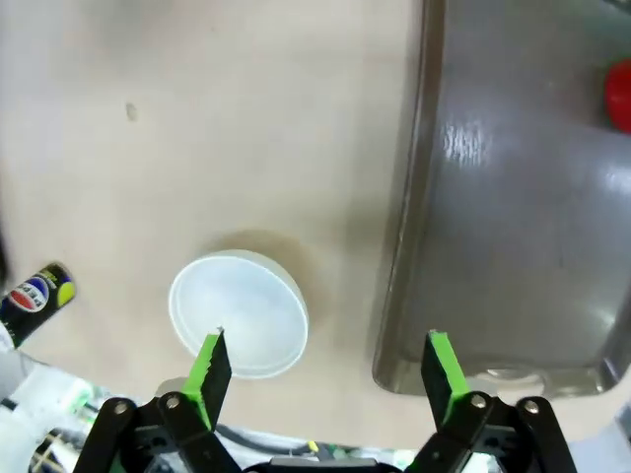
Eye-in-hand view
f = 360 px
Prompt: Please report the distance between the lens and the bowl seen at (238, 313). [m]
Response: I'd say 0.32 metres.

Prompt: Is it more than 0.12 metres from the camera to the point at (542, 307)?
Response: Yes

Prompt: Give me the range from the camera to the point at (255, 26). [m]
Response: 0.22 metres or so.

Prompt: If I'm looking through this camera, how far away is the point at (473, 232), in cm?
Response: Roughly 26 centimetres from the viewpoint.

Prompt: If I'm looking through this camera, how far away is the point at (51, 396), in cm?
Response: Looks like 53 centimetres.

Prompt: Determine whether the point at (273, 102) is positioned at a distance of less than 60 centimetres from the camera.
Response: Yes

